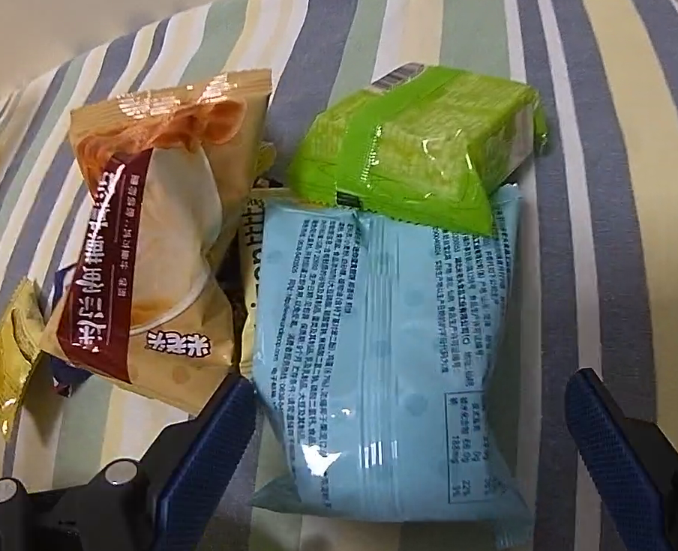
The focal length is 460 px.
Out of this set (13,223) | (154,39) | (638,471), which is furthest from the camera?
(154,39)

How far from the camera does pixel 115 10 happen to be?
274mm

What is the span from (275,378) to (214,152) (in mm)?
65

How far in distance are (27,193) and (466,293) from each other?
0.283 m

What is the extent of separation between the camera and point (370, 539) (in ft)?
0.400

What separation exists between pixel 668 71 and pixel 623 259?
10.7 centimetres

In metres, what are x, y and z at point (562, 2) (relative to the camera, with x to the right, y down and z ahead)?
(0.111, -0.142, 0.188)

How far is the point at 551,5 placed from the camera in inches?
7.43

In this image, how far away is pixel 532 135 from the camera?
150 millimetres

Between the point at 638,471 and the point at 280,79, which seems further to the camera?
the point at 280,79

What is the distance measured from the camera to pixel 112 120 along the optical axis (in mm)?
137

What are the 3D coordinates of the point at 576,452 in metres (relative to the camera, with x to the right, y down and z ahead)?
(0.067, 0.053, 0.115)

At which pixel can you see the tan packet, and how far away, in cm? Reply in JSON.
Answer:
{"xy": [157, 238], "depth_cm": 11.9}

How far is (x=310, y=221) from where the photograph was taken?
0.133m

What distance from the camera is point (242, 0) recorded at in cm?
25.6

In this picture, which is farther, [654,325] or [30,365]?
[30,365]

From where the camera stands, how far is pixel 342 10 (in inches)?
8.87

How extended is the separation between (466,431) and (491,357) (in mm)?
18

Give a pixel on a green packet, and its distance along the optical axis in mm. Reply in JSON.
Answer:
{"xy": [420, 148], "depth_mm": 124}

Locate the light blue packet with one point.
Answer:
(390, 351)
